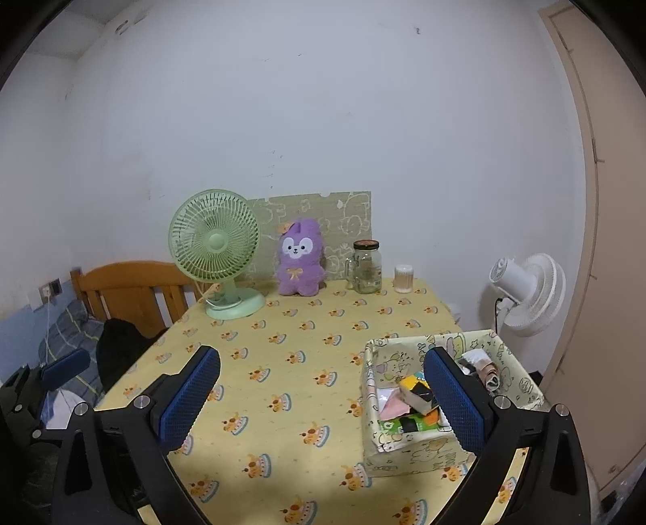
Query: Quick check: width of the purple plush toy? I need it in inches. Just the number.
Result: 4.9
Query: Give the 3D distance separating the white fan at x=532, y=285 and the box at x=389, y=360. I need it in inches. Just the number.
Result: 25.3
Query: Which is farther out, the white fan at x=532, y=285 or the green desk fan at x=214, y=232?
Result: white fan
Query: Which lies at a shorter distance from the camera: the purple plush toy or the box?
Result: box
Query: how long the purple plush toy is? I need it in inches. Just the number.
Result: 9.0
